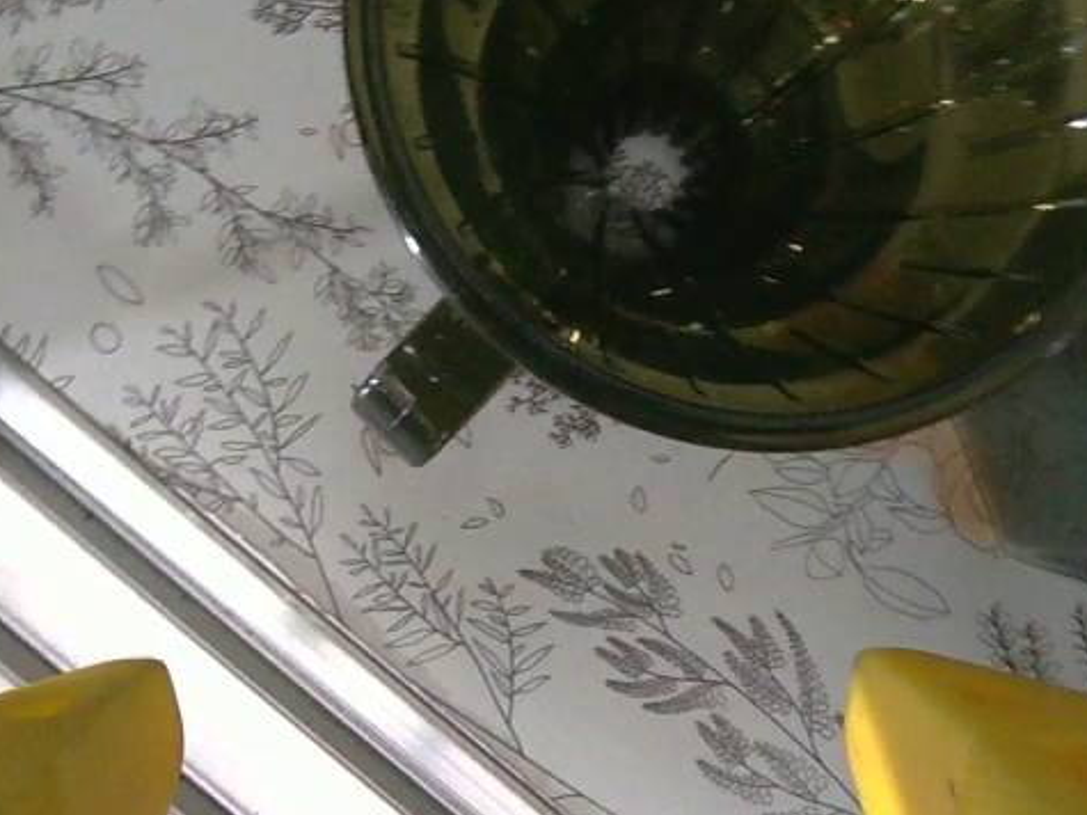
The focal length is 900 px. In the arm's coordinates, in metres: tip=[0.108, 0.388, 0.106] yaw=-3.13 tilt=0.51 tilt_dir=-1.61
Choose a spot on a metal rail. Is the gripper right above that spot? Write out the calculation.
Metal rail: pixel (42, 520)
Where the gripper would land: (495, 558)
Error right in the picture ≈ -0.093 m
Error up in the picture ≈ 0.010 m
Picture right, in the arm's axes = (cos(yaw), sin(yaw)) = (cos(-3.13), sin(-3.13)) = (-1.000, -0.012)
Picture up, in the arm's axes = (-sin(yaw), cos(yaw)) = (0.012, -1.000)
Move = error right · picture right + error up · picture up = -0.093 · (-1.000, -0.012) + 0.010 · (0.012, -1.000) = (0.093, -0.009) m
New position = tip + move = (0.108, 0.388) + (0.093, -0.009) = (0.201, 0.379) m
Distance to move = √(0.093² + (-0.009)²) = 0.093 m
Lined up (within 0.02 m)? 0.093 ≥ 0.02, so no
